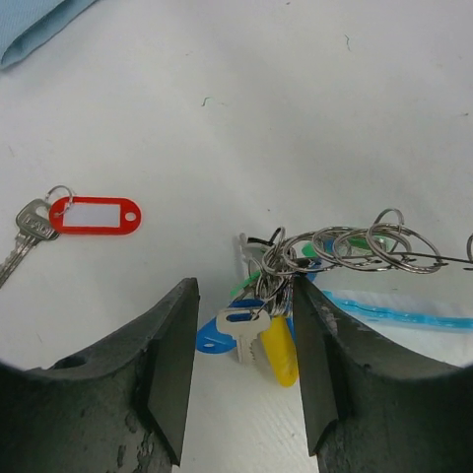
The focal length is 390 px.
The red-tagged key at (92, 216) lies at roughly 21.3 cm from the camera.
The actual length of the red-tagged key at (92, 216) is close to 4.8 cm.
